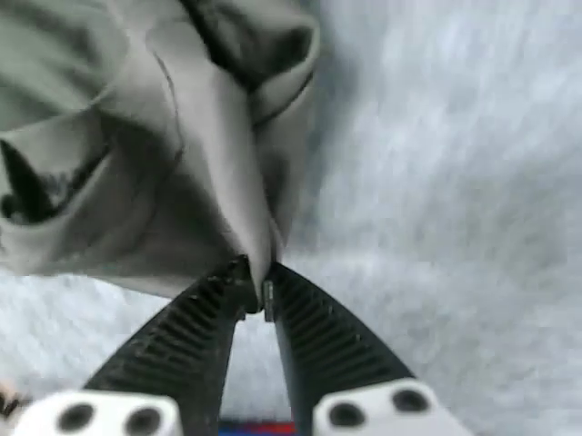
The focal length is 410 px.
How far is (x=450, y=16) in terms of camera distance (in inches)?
3.79

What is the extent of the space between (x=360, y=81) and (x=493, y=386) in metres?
0.131

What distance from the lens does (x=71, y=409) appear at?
0.073 meters

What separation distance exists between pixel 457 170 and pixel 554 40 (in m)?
0.038

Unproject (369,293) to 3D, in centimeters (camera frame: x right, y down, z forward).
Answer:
(3.0, 2.9, 14.7)

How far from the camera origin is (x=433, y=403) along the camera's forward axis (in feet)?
0.243

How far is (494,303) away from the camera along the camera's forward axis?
139 mm

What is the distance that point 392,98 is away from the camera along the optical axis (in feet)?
0.356

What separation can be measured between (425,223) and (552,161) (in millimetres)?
37

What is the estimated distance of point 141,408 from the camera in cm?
7.3

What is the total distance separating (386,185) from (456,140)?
23 millimetres

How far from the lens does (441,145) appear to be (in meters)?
0.113

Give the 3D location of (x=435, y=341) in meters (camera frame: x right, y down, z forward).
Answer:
(0.055, 0.048, 0.154)

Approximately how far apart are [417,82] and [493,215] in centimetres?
4.7

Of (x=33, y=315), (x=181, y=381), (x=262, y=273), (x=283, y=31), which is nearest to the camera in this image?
(x=181, y=381)

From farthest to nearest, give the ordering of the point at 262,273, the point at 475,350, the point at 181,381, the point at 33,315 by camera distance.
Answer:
1. the point at 33,315
2. the point at 475,350
3. the point at 262,273
4. the point at 181,381

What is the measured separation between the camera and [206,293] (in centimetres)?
11.2

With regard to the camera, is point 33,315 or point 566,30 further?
point 33,315

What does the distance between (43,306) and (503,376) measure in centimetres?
19.5

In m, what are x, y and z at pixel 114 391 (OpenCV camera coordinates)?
(-0.033, 0.034, 0.079)

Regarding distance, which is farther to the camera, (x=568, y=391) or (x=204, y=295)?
(x=568, y=391)

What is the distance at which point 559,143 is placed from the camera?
0.108 metres
